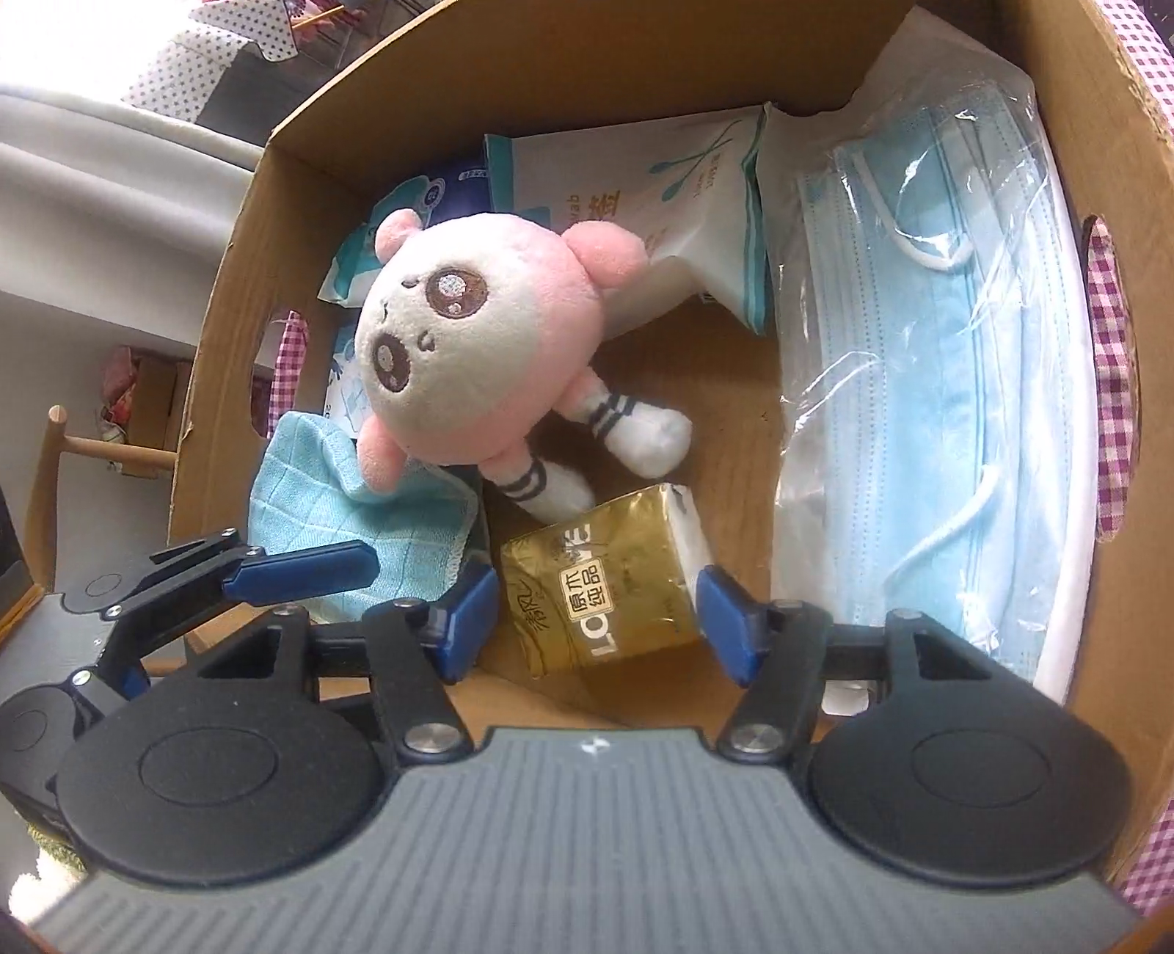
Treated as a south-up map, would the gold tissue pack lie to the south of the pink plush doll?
no
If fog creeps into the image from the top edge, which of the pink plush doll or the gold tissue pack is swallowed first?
the pink plush doll
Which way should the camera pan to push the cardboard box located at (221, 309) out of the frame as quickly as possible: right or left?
right
